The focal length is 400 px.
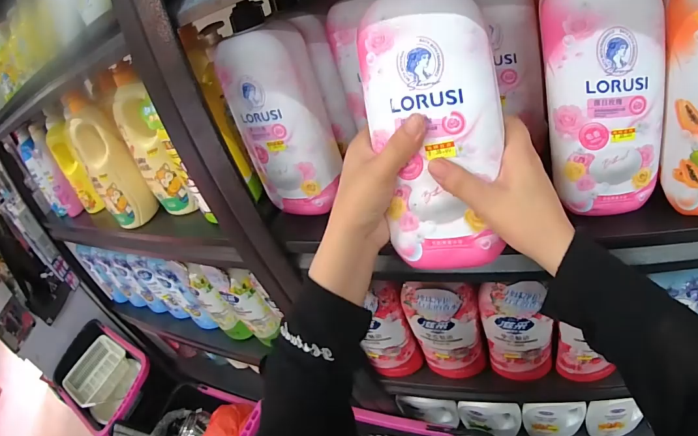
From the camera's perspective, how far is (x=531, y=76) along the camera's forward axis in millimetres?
338

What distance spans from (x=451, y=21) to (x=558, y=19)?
8.0cm

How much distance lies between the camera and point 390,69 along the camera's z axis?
10.84 inches

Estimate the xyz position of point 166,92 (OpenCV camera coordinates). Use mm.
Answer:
(-185, -114, 351)

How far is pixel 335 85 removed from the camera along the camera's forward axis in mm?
433

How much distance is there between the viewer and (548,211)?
0.25 metres

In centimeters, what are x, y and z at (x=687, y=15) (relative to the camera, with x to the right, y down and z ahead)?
(23.2, -13.9, 17.9)

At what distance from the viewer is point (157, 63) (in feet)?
1.08

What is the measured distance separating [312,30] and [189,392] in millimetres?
1174

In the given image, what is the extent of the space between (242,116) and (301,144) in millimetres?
71

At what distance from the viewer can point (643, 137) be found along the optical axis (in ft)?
0.84

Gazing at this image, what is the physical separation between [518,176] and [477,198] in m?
0.03

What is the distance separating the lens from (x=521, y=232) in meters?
0.26

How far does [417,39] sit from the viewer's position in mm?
258

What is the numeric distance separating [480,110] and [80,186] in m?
0.77

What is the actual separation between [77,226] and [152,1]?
71.8 cm

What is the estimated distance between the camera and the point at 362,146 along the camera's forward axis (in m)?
0.32

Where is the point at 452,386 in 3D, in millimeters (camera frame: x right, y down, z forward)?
(171, 310, 663)
